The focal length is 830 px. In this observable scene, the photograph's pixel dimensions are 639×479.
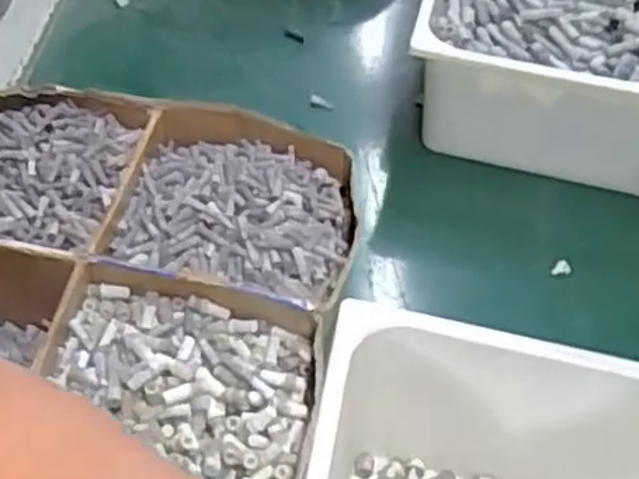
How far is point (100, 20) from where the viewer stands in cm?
75.5

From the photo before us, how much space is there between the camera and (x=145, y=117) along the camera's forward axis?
0.511m

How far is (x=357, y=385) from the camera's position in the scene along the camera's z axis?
0.463 metres

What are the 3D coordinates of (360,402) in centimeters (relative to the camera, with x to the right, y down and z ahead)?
(2.0, 8.9, 47.2)

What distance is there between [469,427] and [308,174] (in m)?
0.167

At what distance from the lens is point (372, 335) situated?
1.419 feet

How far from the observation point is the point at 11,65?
27.00 inches

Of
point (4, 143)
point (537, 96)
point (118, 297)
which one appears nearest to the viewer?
point (118, 297)

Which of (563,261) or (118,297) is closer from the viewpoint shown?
(118,297)

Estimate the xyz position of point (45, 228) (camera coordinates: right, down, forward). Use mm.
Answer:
(-161, -7, 471)

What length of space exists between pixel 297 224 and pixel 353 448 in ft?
0.441

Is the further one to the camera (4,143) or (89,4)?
(89,4)

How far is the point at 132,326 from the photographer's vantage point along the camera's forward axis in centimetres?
42.3

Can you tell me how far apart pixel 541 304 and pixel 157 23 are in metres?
0.414

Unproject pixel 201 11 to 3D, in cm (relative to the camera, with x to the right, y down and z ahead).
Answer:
(-11.2, -21.4, 75.8)

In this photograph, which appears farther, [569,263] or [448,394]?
[569,263]

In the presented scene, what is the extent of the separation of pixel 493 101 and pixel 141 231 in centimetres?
28.6

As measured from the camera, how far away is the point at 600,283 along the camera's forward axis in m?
0.609

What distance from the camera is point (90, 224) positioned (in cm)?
47.5

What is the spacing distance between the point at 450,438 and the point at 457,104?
0.253 meters

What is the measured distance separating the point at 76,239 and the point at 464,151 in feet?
1.077

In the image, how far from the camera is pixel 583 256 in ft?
2.017

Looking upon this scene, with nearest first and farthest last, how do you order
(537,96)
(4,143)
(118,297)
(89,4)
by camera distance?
(118,297) → (4,143) → (537,96) → (89,4)
